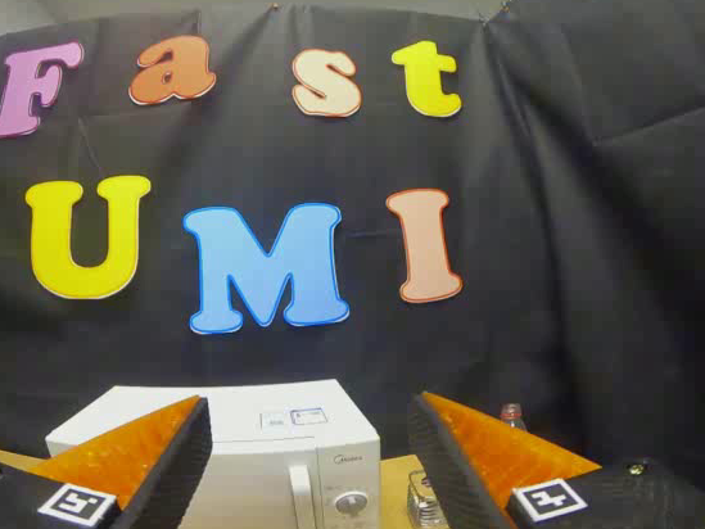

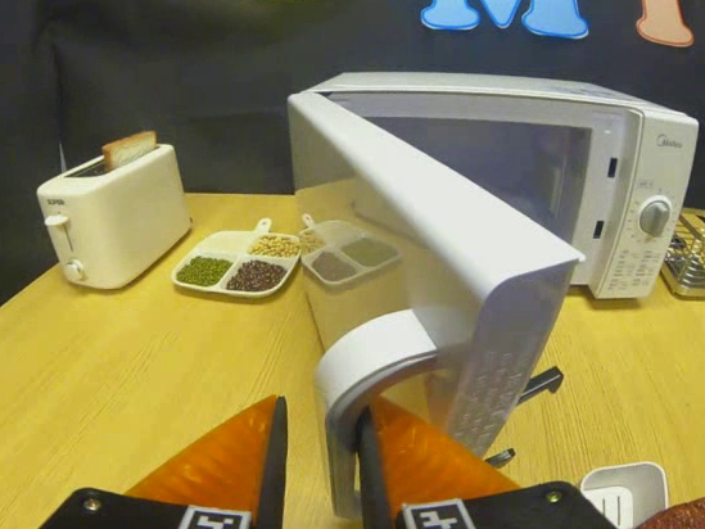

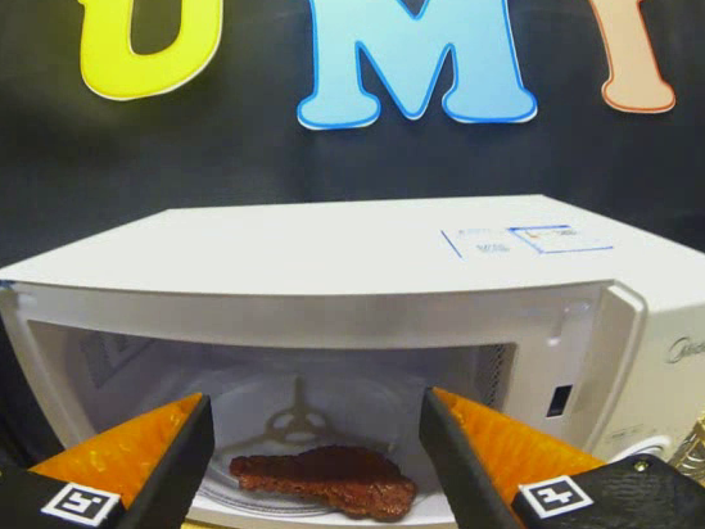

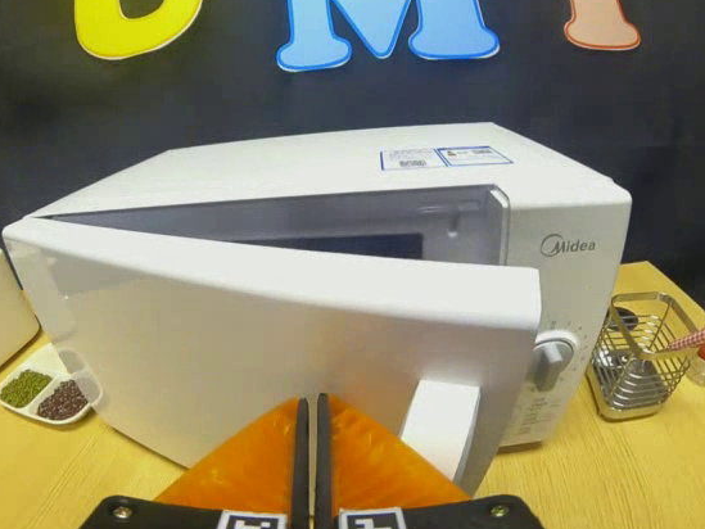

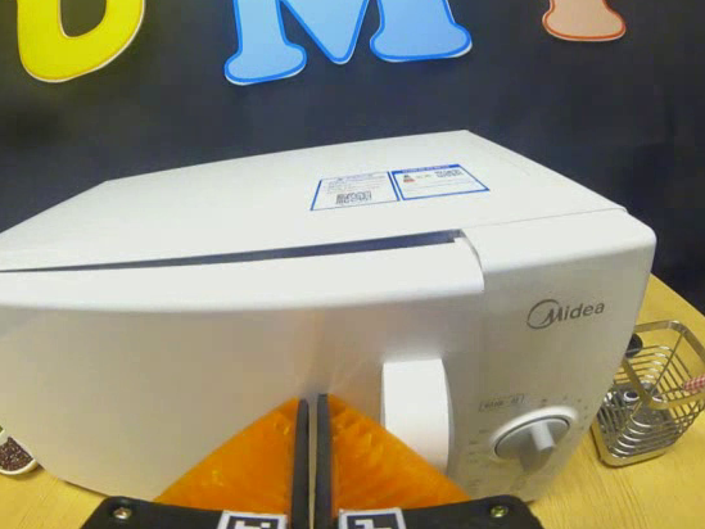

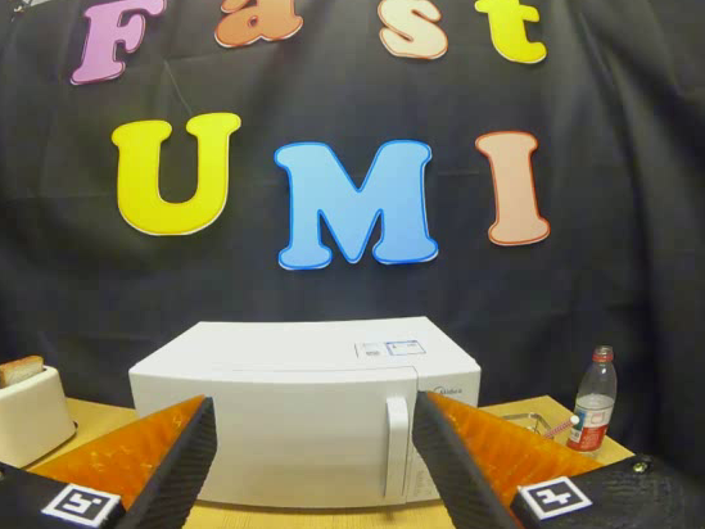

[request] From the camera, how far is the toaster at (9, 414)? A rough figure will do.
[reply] 431 mm
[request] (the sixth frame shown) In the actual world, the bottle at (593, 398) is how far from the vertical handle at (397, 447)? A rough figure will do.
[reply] 293 mm
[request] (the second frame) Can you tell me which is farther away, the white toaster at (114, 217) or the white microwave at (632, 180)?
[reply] the white toaster
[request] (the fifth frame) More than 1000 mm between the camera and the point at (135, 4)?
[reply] no
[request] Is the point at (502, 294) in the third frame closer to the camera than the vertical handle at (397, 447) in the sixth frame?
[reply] yes
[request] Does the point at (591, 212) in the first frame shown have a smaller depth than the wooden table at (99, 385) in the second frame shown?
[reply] no
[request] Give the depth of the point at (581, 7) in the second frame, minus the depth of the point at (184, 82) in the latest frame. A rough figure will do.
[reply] -287 mm
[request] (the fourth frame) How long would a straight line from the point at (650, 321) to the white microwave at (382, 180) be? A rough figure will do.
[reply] 322 mm
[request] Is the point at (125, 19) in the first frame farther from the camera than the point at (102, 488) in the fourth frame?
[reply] yes
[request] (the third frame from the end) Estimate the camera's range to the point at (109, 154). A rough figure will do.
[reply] 639 mm
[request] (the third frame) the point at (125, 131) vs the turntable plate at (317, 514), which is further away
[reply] the point at (125, 131)
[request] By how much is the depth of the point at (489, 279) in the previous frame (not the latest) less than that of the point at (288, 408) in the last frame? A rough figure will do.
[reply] 309 mm
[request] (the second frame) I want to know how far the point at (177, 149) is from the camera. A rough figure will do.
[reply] 823 mm
